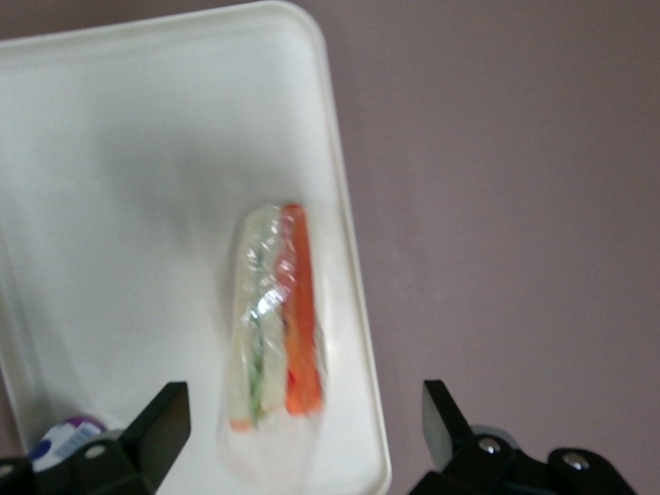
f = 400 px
Looking down the gripper's axis, how far ahead of the tips is the sandwich at 273,321 (cm)?
Answer:
12.9
Determine whether the cream-beige tray at 124,186 is within 8 centimeters of the end-effector fingertips.
Answer:
no
Need the left-right offset of the sandwich at 273,321 wrt the fingertips. [cm] Count right as positive.
Answer:
-3.4
